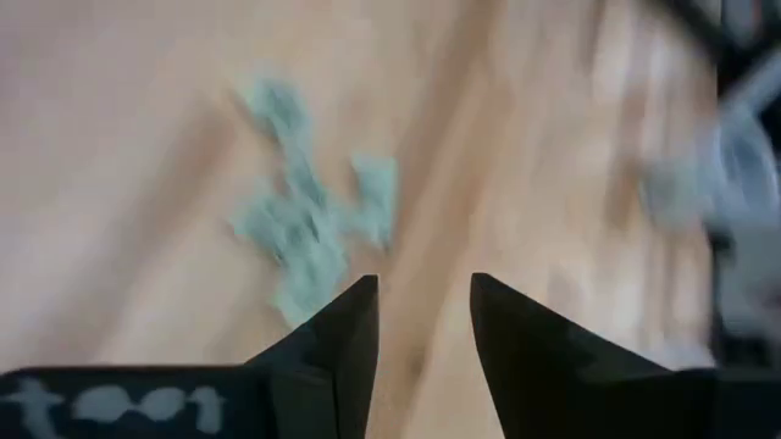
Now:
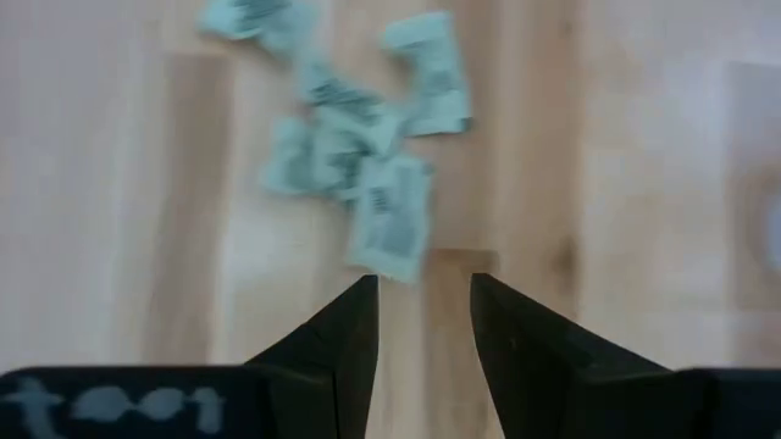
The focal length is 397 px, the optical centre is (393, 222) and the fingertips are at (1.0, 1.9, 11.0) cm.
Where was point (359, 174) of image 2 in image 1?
[302, 245]
